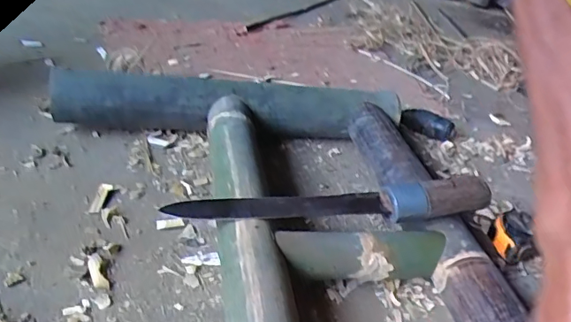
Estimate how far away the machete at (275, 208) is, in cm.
50.2
